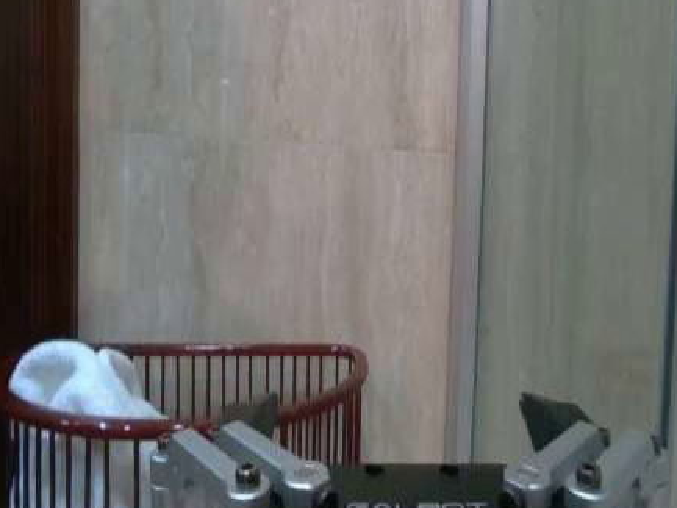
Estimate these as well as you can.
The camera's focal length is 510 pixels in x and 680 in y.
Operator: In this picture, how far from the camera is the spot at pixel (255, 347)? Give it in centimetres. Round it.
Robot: about 67 cm
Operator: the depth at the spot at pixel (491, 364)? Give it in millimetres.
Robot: about 655 mm
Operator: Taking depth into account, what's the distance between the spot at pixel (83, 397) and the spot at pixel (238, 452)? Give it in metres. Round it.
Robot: about 0.38 m
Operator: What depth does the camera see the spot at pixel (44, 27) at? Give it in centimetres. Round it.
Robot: about 65 cm
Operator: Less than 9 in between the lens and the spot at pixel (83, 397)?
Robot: no
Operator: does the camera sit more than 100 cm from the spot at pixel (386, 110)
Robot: no
